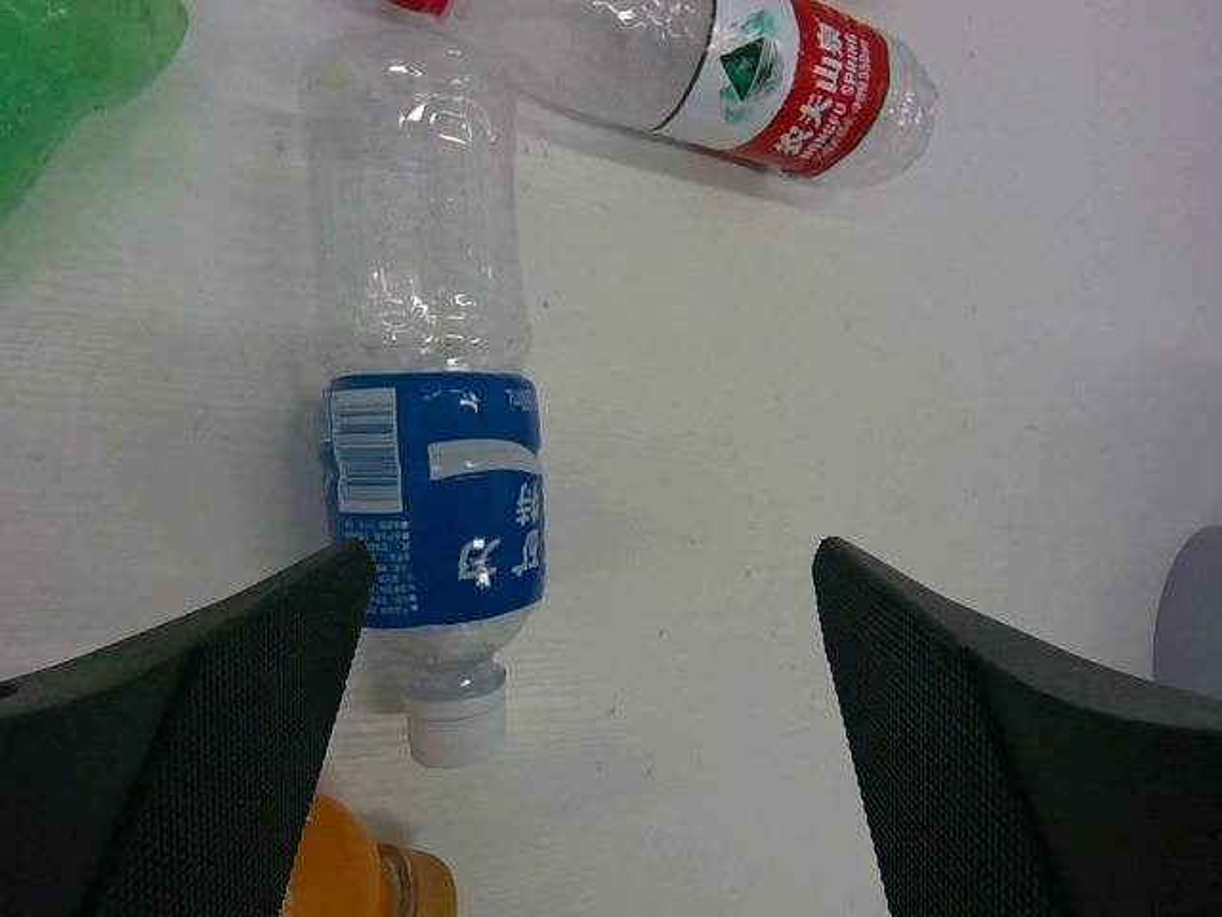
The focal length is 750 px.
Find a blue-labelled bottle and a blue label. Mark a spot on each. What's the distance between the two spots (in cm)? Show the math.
Blue-labelled bottle: pixel (430, 409), depth ≈ 19.8 cm
Blue label: pixel (430, 453), depth ≈ 19.8 cm
Offset across the image ≈ 1.2 cm
Depth offset = 19.8 - 19.8 = 0.0 cm
Straight-line distance = √(offset across the image² + depth offset²) = √(1.2² + 0.0²) = 1.2 cm
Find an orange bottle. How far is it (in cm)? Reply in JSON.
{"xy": [346, 874], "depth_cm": 19.4}
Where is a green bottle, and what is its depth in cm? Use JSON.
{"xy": [79, 58], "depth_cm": 17.8}
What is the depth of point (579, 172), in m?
0.290
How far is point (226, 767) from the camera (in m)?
0.099
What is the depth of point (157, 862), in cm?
8.5
